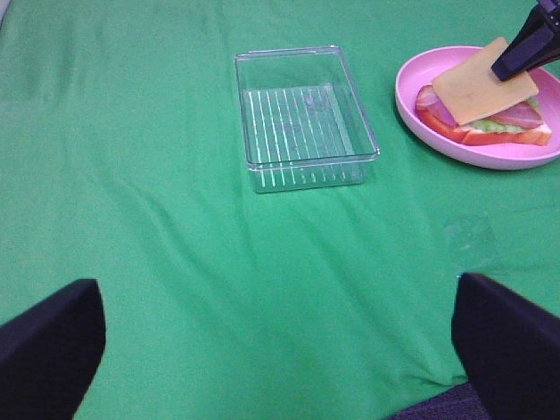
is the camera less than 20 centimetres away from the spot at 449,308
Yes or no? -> no
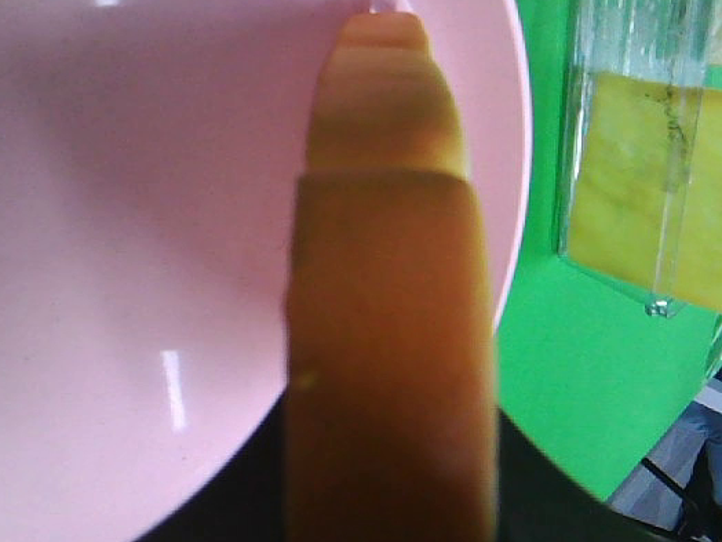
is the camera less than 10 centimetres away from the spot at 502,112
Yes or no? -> no
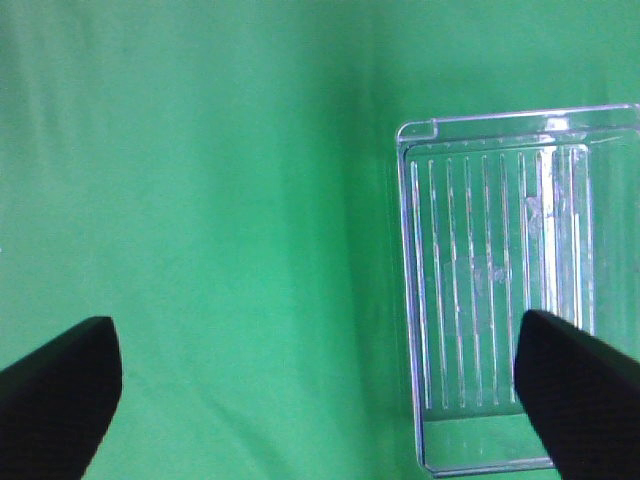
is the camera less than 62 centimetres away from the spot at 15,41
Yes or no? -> yes
